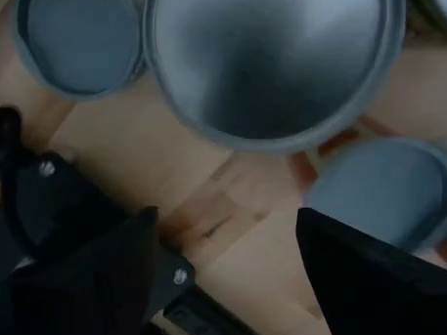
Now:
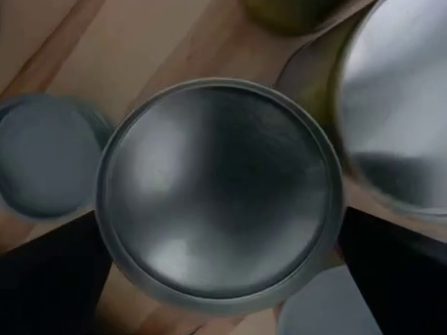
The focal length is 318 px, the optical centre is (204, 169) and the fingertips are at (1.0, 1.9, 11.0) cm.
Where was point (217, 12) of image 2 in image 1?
out of view
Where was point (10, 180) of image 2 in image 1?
[47, 57]
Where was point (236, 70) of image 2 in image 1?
out of view
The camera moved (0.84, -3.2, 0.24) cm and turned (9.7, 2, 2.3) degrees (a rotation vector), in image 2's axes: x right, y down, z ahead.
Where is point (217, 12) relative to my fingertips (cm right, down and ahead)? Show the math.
Match in image 1: out of view, so can't triangulate
Depth ≈ 16.6 cm
Right of the camera = (x - centre x) · depth / focal length = (217 - 204) · 16.6 / 318 = 0.7 cm
Down from the camera = (y - centre y) · depth / focal length = (12 - 169) · 16.6 / 318 = -8.2 cm
From the fingertips = (right, down, depth) - fingertips = (0.7, -8.2, 16.6) - (1.0, 1.9, 11.0) = (-0.3, -10.1, 5.6) cm
Between the fingers? no
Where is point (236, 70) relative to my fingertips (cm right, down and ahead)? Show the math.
Match in image 1: out of view, so can't triangulate
Depth ≈ 17.2 cm
Right of the camera = (x - centre x) · depth / focal length = (236 - 204) · 17.2 / 318 = 1.7 cm
Down from the camera = (y - centre y) · depth / focal length = (70 - 169) · 17.2 / 318 = -5.4 cm
From the fingertips = (right, down, depth) - fingertips = (1.7, -5.4, 17.2) - (1.0, 1.9, 11.0) = (0.7, -7.3, 6.2) cm
Between the fingers? no
